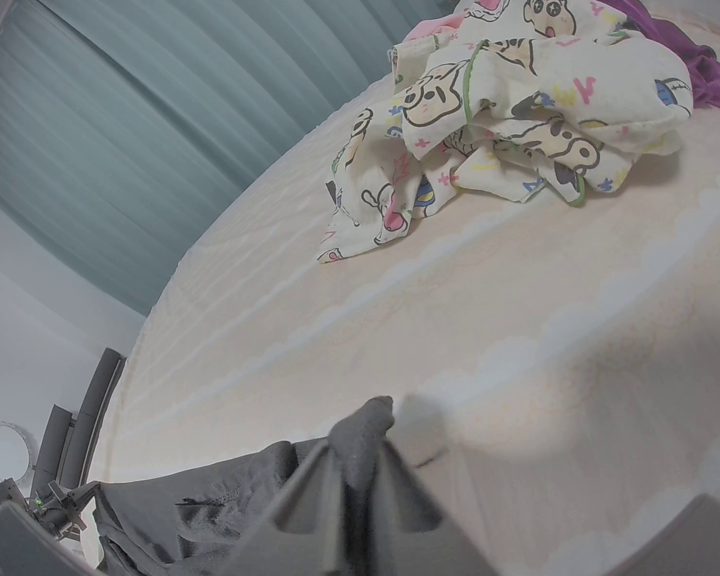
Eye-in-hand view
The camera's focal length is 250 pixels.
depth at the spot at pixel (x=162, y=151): 116.4cm
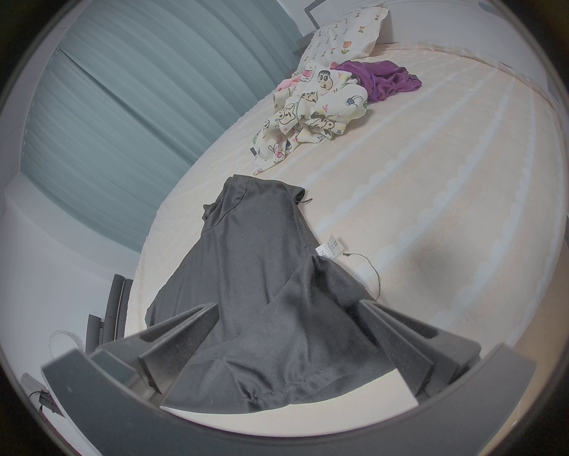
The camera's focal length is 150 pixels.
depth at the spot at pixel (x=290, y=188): 22.2cm
